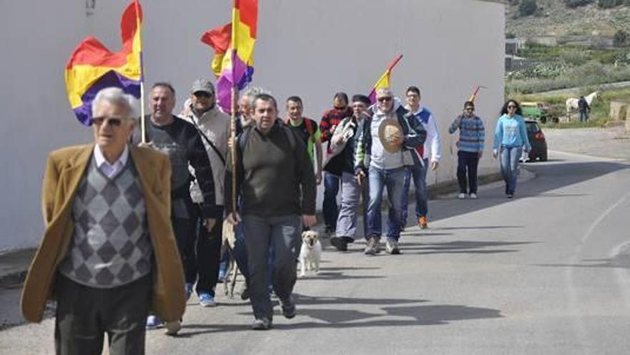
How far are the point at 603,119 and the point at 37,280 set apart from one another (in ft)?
165

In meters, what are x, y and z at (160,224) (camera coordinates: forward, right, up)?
(5.37, -0.73, -0.22)

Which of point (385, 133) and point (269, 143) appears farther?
point (385, 133)

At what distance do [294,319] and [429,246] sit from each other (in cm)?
486

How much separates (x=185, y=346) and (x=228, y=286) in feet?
8.09

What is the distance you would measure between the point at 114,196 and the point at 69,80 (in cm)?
485

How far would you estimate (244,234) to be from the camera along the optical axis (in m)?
8.50

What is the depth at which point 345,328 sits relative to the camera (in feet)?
28.0

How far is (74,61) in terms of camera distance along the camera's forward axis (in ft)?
32.4

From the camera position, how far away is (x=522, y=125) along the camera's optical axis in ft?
64.5

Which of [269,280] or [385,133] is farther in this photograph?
[385,133]

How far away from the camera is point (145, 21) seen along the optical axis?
13766 millimetres

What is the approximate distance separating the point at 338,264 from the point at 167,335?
388 cm

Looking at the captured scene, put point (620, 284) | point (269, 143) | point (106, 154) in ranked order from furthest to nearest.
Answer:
point (620, 284) > point (269, 143) > point (106, 154)

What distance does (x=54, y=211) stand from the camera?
530 centimetres

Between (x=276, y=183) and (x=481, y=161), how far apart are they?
64.3 ft

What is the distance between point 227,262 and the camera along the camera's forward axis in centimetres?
1031

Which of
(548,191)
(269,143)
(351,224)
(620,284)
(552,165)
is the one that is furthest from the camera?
(552,165)

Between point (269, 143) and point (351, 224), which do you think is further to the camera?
point (351, 224)

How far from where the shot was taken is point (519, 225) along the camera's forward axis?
15.6 m

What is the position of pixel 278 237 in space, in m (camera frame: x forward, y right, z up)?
(8.41, -0.27, -0.45)

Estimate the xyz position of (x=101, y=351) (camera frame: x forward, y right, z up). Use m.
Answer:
(5.51, -1.04, -0.84)

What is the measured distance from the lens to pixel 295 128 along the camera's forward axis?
38.3 feet
